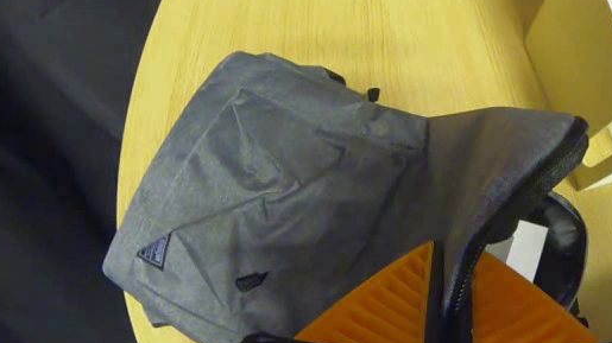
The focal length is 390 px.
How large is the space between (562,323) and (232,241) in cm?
27.6

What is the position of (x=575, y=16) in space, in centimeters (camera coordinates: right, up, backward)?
(24.3, 16.1, -25.7)

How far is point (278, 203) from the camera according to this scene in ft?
1.08

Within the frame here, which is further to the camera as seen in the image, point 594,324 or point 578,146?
point 594,324

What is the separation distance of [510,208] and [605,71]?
247 millimetres

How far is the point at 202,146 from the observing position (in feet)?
1.17

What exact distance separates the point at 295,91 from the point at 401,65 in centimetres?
12.9

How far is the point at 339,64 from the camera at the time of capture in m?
0.41

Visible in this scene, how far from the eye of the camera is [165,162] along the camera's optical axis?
354 mm

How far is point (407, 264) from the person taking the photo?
0.12m

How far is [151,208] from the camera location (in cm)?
33.7

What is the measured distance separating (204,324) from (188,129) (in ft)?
0.67

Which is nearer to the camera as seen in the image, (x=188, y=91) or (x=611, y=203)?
(x=611, y=203)

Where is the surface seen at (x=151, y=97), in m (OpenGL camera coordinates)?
(-0.197, 0.088, -0.439)

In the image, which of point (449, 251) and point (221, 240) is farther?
point (221, 240)

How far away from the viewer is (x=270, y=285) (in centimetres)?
30.7

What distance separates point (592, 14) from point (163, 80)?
0.48 m

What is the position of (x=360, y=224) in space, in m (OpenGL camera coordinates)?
(0.044, -0.051, -0.317)

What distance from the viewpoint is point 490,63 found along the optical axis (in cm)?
37.6

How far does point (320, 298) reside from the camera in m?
0.30

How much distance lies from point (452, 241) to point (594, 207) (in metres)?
0.30

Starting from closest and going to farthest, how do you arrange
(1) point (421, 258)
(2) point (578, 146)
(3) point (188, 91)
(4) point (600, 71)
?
1. (2) point (578, 146)
2. (1) point (421, 258)
3. (4) point (600, 71)
4. (3) point (188, 91)

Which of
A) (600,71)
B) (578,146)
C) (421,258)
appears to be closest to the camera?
(578,146)
